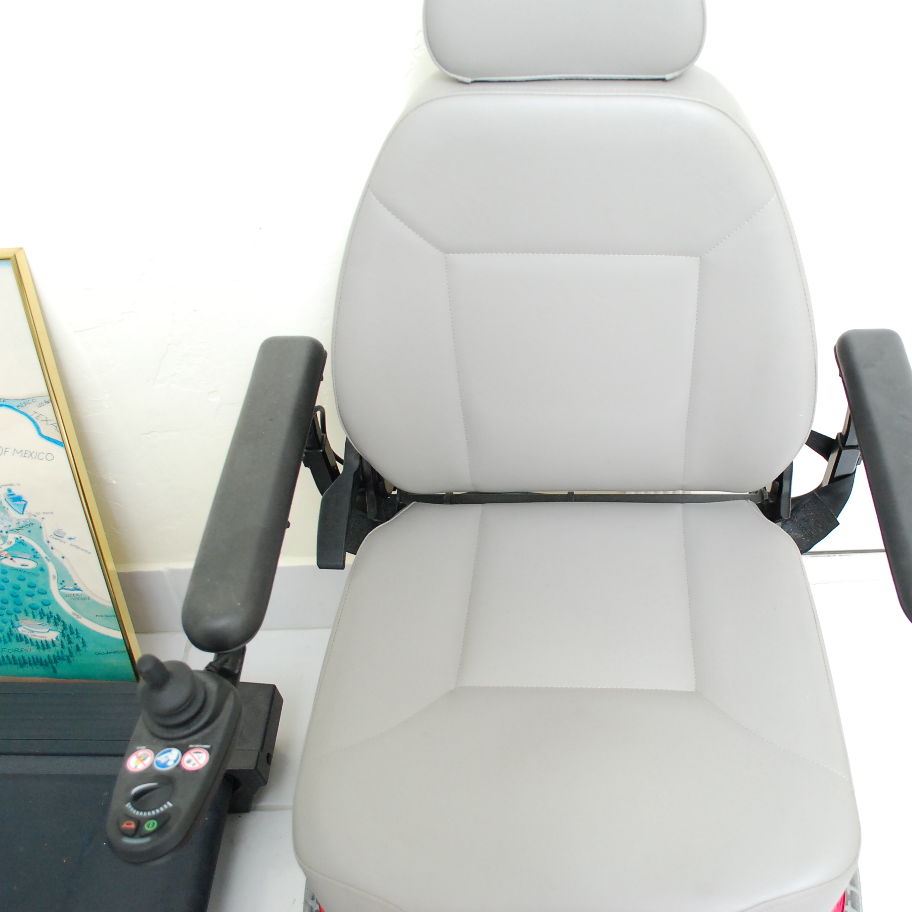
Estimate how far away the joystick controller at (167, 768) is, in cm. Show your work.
Edges: (180, 661), (142, 862)
Real size ~ 14.5 cm
Apparent size = sqrt((180 - 142)**2 + (862 - 661)**2) = 205 px
Focal length ~ 1020 px
Depth = focal length * real size / apparent size = 1020 * 14.5 / 205 = 72.1 cm
